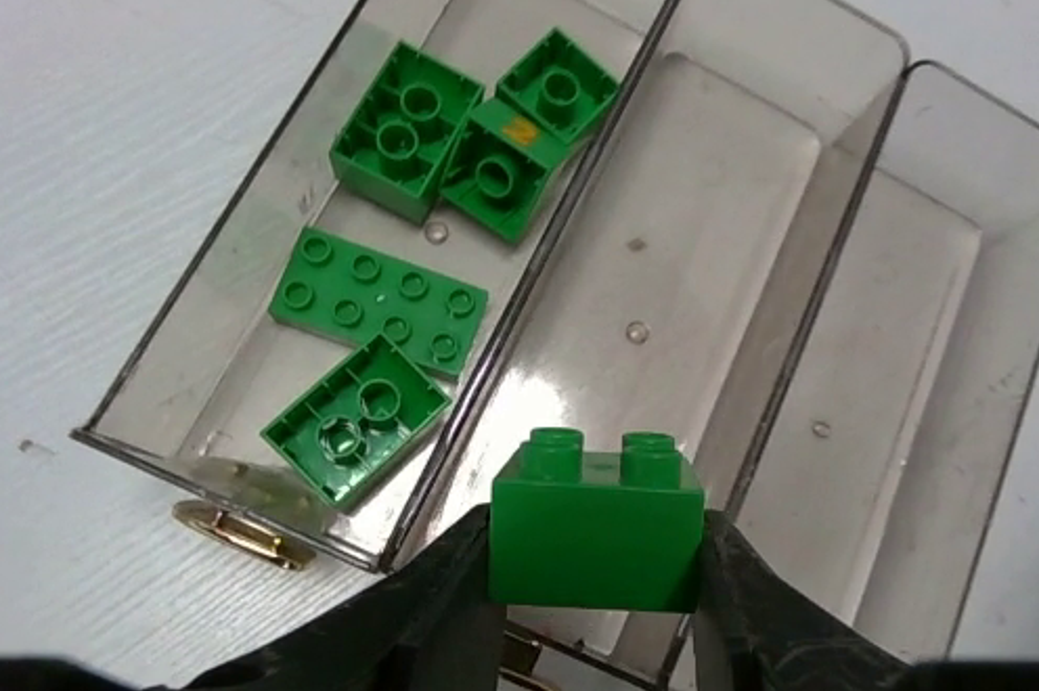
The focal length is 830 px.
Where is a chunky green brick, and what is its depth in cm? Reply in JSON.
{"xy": [595, 530], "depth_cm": 11.9}
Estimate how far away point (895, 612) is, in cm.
28.0
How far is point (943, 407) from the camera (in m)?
0.31
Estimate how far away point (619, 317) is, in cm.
29.7
